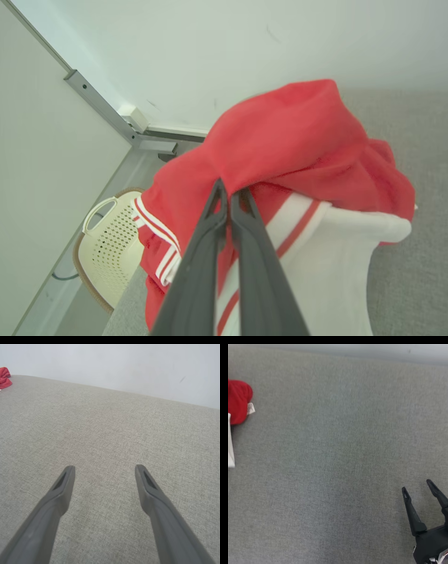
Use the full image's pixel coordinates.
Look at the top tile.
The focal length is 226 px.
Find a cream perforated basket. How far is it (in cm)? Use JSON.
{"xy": [111, 248], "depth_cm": 66.5}
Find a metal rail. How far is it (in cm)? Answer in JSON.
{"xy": [100, 105], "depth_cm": 69.5}
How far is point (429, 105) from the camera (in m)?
0.241
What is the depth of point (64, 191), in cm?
65.5
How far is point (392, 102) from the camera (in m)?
0.260
